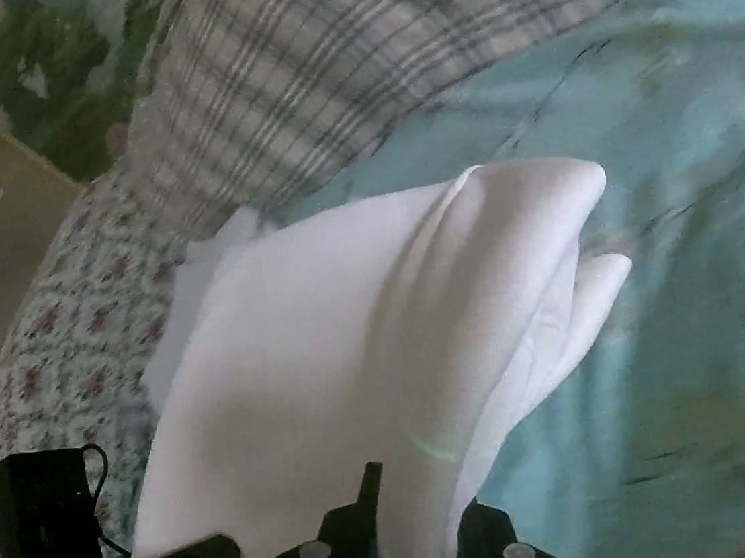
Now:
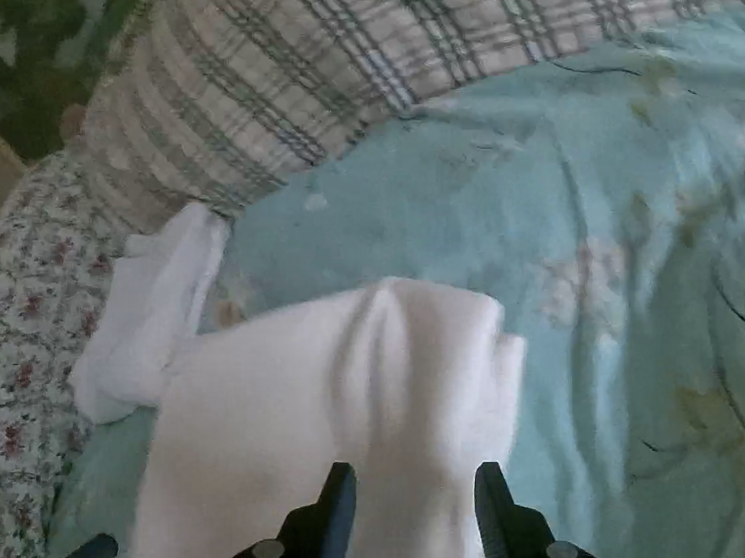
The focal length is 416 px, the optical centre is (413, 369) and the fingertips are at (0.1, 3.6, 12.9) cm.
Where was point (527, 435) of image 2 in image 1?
[529, 436]
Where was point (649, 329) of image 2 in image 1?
[656, 323]
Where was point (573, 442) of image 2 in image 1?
[574, 443]
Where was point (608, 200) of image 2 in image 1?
[620, 181]
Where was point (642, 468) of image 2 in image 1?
[637, 474]
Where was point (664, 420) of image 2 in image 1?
[663, 423]
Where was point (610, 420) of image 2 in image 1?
[613, 421]
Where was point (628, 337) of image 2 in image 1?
[637, 331]
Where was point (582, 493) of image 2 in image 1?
[578, 496]
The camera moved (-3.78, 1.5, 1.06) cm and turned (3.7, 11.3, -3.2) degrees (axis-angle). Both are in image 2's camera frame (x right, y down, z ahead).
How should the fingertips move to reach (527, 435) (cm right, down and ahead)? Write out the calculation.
In image 1: (529, 436)
Lens distortion: small
Without the rotation = (529, 436) rotated by (-3.7, -11.3, 3.2) degrees = (441, 465)
Disparity in x = 441 - 527 = -86 px
Pixels from centre = 441 - 413 = 28 px
Depth = (focal length * move right - pixels from centre * move ahead) / disparity = (416 * (-3.78) - 28 * 1.06) / (-86) = (-1572.48 - 29.68) / (-86) = -1602.16 / (-86) = 18.6 cm
Right of the camera ~ 5.3 cm
Down from the camera ~ 3.1 cm
Offset = (right, down, depth) - fingertips = (5.3, 3.1, 18.6) - (0.1, 3.6, 12.9) = (5.2, -0.5, 5.7) cm
Between the fingers? no
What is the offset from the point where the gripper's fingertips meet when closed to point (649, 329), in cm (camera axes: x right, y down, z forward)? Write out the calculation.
In image 1: (656, 323)
Lens distortion: noticeable, but triangulation still works here
Without the rotation = (656, 323) rotated by (-3.7, -11.3, 3.2) degrees = (557, 363)
Disparity in x = 557 - 649 = -92 px
Pixels from centre = 557 - 413 = 144 px
Depth = (focal length * move right - pixels from centre * move ahead) / disparity = (416 * (-3.78) - 144 * 1.06) / (-92) = (-1572.48 - 152.64) / (-92) = -1725.12 / (-92) = 18.8 cm
Right of the camera ~ 12.1 cm
Down from the camera ~ -2.0 cm
Offset = (right, down, depth) - fingertips = (12.1, -2.0, 18.8) - (0.1, 3.6, 12.9) = (12.0, -5.6, 5.9) cm
Between the fingers? no
